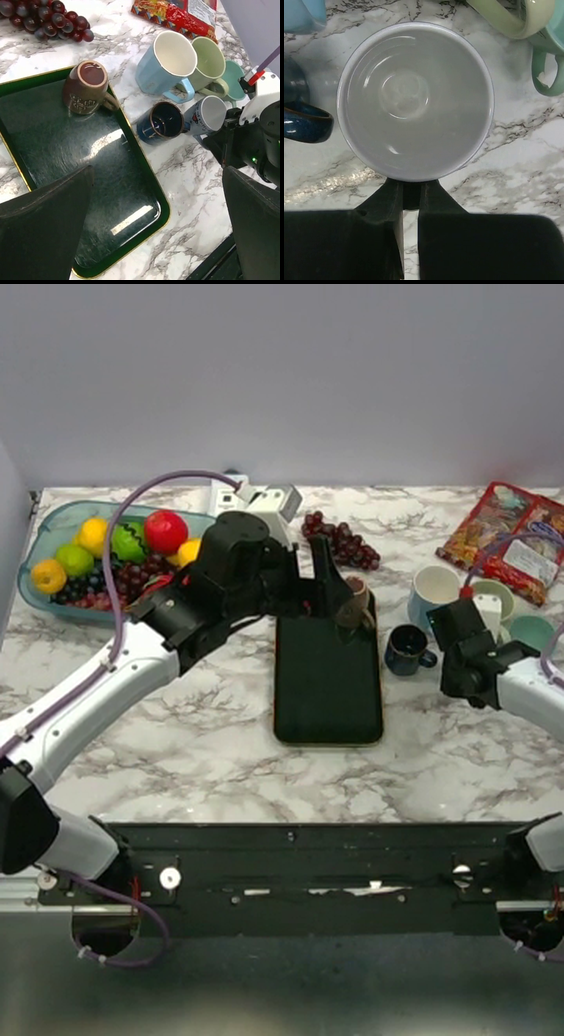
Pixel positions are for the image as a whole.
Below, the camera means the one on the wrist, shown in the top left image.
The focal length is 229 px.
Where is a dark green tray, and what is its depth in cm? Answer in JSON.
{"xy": [49, 175], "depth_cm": 35.1}
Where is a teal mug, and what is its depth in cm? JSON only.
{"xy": [232, 81], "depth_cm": 54.5}
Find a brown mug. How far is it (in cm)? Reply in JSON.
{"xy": [87, 87], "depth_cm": 31.8}
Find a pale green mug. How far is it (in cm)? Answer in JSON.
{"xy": [209, 58], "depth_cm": 48.0}
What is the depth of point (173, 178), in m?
0.456
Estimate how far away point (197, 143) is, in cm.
50.1
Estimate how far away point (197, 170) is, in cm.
48.7
